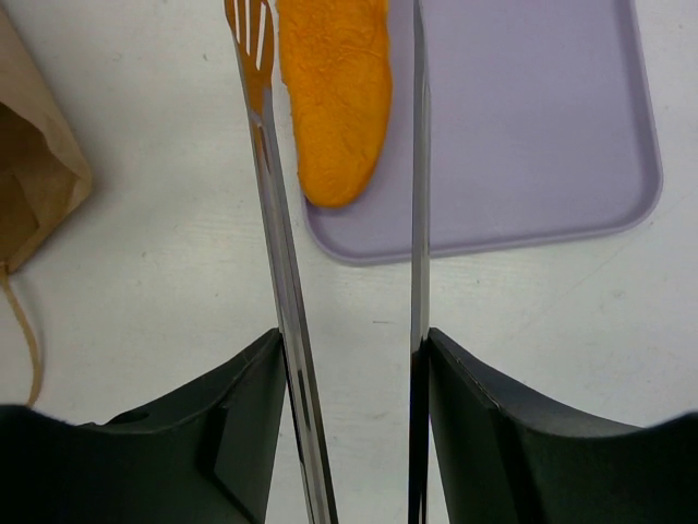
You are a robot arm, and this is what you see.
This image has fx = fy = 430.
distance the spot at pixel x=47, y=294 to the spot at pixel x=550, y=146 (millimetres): 341
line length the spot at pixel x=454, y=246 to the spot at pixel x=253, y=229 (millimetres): 129
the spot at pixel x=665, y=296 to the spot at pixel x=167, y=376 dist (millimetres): 320
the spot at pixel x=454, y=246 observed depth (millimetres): 271
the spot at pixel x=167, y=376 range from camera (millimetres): 273
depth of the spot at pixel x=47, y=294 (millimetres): 279
